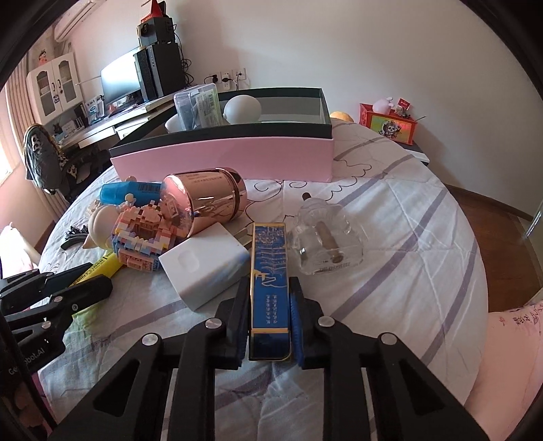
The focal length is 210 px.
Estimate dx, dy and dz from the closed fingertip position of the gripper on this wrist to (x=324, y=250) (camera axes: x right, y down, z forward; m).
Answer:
(0.036, -0.024, 0.004)

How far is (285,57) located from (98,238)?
1328mm

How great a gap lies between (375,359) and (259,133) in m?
0.180

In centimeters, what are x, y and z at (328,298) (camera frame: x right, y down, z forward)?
(3.4, 3.8, 11.2)

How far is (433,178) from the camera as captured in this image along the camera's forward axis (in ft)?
0.619

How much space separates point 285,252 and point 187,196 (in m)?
0.069

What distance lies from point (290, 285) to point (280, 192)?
0.336ft

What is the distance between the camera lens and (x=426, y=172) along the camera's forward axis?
19.9 centimetres

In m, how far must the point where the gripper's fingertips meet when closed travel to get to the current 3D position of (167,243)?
0.078

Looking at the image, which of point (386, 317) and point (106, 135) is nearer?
point (386, 317)

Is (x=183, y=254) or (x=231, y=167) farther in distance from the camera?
(x=231, y=167)

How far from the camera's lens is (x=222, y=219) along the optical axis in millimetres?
142

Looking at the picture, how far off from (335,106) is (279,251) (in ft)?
4.352

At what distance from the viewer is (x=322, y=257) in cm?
13.1

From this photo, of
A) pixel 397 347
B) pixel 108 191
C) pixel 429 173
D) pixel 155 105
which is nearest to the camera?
pixel 397 347

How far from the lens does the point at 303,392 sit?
0.078 m

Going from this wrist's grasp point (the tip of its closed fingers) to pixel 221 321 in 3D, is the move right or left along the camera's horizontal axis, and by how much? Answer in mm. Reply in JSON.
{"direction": "left", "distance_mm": 20}

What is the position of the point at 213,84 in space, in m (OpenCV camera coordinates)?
(-0.074, -0.203, 0.228)

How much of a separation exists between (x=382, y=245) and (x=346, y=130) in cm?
22.6

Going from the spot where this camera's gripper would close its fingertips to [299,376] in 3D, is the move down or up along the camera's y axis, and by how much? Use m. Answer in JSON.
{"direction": "down", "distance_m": 0.034}

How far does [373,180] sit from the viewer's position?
0.612 feet

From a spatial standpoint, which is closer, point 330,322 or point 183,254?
point 330,322

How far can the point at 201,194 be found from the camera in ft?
0.425

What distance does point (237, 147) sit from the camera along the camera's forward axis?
0.182m

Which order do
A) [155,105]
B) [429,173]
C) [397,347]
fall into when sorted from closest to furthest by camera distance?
[397,347] < [429,173] < [155,105]

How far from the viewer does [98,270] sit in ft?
0.388

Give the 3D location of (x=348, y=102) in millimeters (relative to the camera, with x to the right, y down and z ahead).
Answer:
(502, -804, 1046)
